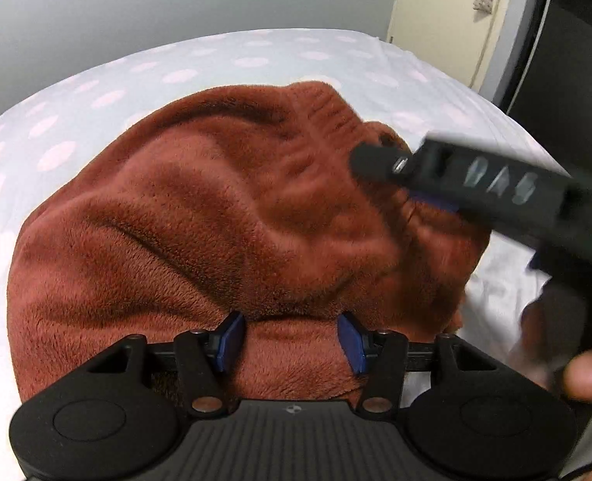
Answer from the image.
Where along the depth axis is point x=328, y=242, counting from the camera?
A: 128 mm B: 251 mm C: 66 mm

A

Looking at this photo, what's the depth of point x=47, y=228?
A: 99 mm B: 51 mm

A

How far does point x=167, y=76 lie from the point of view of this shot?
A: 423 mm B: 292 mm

A

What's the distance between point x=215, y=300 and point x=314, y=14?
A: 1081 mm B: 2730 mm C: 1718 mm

C

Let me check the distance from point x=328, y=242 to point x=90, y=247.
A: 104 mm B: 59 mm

A

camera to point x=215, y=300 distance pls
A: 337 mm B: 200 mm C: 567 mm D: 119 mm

D

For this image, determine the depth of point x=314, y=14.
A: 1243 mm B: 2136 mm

A

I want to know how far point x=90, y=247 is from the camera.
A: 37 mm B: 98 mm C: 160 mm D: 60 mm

B

